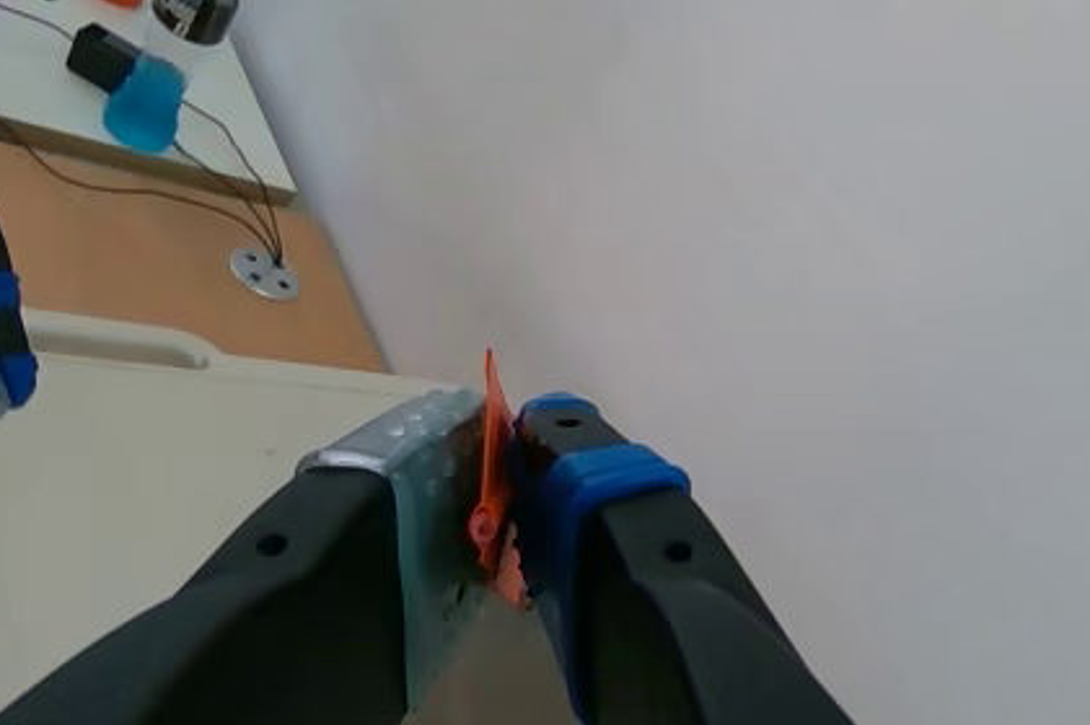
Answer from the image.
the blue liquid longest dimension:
9cm
